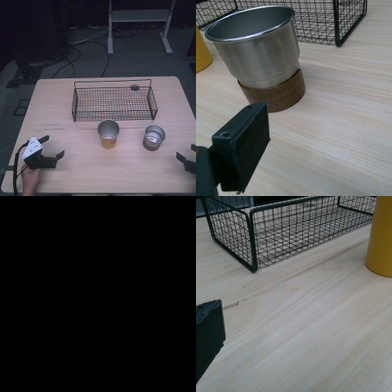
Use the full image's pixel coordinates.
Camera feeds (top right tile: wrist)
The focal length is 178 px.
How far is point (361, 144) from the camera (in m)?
0.145
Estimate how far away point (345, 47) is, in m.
0.265
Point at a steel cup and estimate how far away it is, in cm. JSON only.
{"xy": [257, 49], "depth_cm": 13.8}
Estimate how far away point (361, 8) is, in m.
0.373
